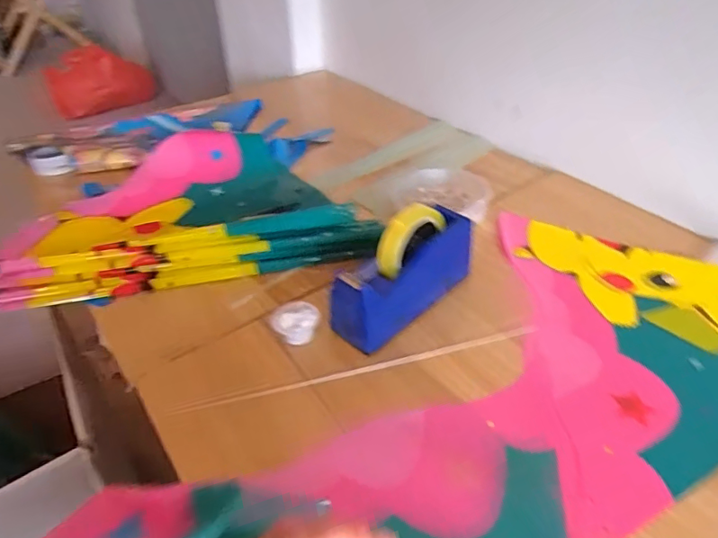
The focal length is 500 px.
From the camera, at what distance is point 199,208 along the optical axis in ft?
2.87

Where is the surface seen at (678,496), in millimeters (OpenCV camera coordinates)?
(293, 208, 454)

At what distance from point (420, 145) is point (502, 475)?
2.349 feet

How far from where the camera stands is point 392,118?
1.24 m

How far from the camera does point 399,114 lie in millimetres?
1237

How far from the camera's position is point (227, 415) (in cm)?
55.7

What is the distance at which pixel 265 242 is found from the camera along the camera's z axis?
2.398 feet

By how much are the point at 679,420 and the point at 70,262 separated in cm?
78.3

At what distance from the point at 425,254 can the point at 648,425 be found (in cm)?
29.7

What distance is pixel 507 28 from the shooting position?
1.77 metres

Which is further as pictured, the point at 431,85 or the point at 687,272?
the point at 431,85

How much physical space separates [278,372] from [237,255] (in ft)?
0.71

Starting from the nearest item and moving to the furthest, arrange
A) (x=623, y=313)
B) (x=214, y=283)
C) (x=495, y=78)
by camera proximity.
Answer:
(x=623, y=313) → (x=214, y=283) → (x=495, y=78)

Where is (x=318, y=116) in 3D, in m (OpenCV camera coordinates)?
(-0.100, -0.388, 1.266)

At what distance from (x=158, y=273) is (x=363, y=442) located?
39.9 cm

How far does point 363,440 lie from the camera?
0.50m

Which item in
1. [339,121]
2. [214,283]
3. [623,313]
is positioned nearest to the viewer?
[623,313]

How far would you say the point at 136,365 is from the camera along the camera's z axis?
61.7cm

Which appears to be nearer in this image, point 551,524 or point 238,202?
point 551,524

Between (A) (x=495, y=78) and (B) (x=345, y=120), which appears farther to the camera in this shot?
(A) (x=495, y=78)

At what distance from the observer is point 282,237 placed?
2.409 ft

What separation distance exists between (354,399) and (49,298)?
442mm

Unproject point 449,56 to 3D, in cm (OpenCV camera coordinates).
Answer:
(34.7, -81.7, 187.0)
